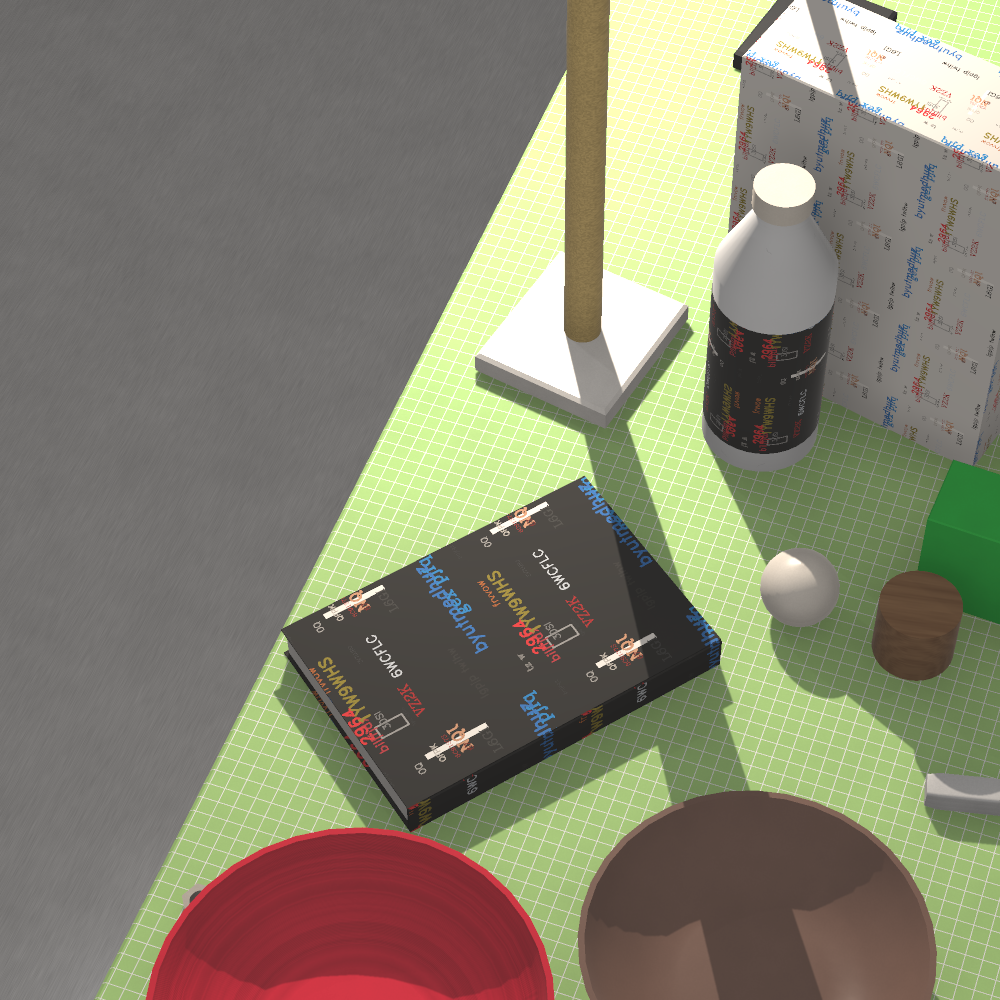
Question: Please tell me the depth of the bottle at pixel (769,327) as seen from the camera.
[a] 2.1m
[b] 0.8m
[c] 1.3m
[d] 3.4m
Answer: c

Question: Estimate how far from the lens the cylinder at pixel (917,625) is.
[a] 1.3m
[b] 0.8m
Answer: a

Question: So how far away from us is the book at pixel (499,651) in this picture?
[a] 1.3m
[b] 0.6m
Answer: a

